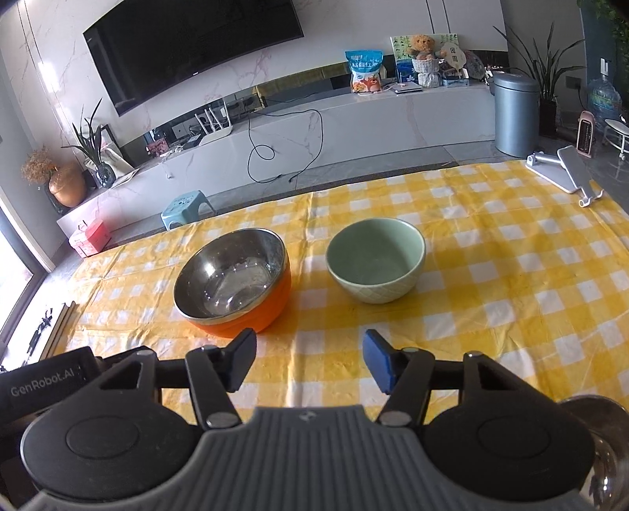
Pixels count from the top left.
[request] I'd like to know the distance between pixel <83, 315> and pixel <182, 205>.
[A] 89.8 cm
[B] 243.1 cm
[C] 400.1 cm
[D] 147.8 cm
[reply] A
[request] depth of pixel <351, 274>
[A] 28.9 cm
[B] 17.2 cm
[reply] A
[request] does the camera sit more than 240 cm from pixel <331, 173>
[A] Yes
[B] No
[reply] B
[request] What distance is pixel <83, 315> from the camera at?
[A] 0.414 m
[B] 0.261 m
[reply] A
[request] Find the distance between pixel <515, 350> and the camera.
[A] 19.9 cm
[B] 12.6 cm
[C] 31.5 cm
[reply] A
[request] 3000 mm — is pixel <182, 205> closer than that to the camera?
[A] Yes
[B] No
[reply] A
